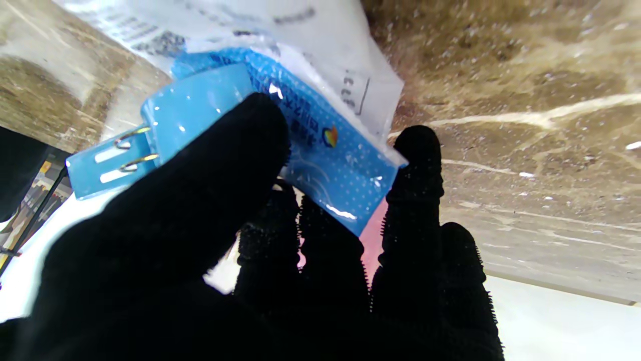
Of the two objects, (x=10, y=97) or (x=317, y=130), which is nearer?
(x=317, y=130)

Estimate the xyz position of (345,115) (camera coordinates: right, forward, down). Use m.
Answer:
(0.007, 0.090, -0.023)

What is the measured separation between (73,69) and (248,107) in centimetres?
18.8

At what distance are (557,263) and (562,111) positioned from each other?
0.27m

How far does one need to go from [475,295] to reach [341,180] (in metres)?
0.07

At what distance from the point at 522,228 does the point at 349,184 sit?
0.623 ft

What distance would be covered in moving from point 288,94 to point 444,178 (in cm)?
12.2

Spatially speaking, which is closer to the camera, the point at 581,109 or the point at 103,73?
the point at 581,109

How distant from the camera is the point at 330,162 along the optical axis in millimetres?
98

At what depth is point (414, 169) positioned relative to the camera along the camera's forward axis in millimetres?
101

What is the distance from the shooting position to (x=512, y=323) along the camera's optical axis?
48.6 cm

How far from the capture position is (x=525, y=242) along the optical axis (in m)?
0.25

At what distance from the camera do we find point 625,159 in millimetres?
106

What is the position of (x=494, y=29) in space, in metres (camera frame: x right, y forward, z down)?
(0.047, 0.075, -0.043)

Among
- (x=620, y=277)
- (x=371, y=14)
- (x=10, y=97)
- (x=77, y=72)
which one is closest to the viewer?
(x=371, y=14)

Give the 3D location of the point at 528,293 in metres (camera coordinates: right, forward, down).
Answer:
(0.368, 0.490, 0.195)

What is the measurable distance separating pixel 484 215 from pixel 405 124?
13.1 cm

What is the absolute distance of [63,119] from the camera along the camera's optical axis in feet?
1.05

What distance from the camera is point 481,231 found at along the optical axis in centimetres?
25.7

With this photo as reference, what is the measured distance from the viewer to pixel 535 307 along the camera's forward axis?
478 millimetres

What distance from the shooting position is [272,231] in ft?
0.37

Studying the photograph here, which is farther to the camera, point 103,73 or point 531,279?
point 531,279

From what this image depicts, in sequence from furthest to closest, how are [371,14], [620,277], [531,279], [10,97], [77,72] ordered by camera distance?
[531,279] > [10,97] > [620,277] > [77,72] > [371,14]
